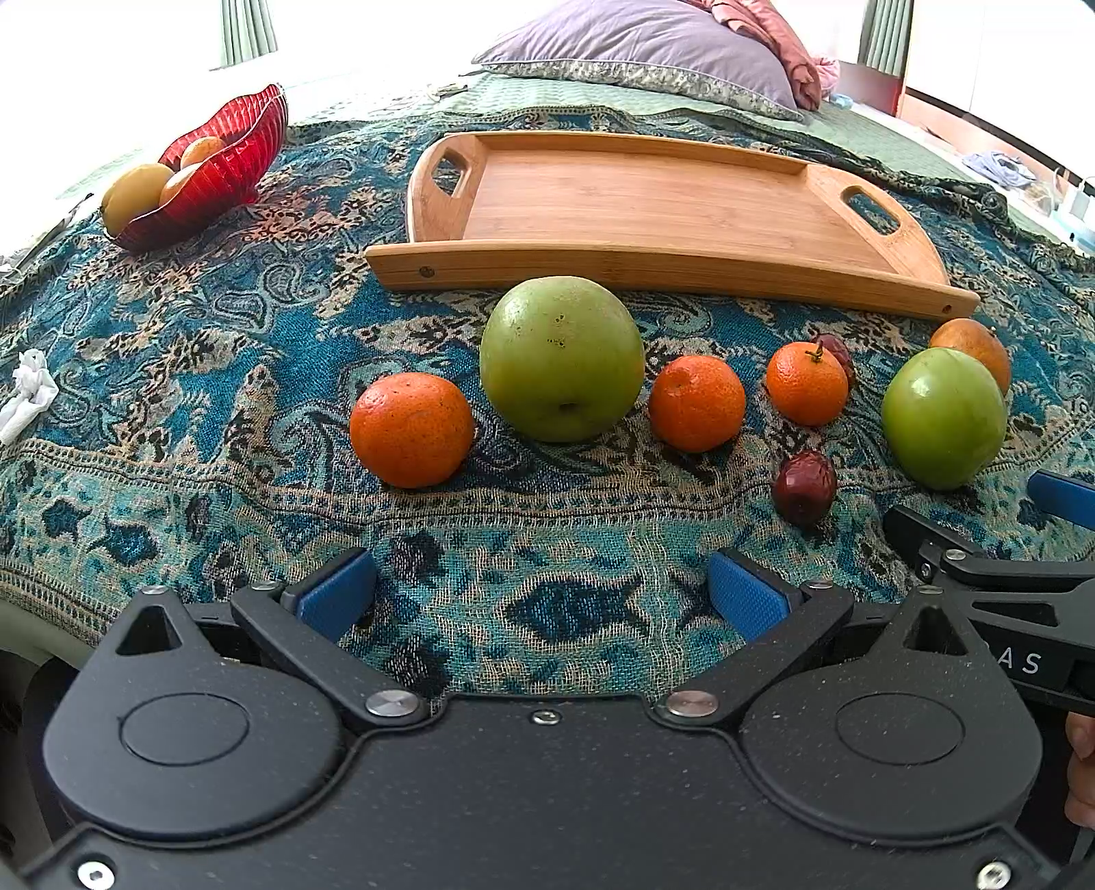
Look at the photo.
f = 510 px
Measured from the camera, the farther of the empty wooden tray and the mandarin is the empty wooden tray.
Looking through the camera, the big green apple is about 152 mm away.
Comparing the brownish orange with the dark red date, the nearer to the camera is the dark red date.
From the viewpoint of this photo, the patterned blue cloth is 178 mm away.
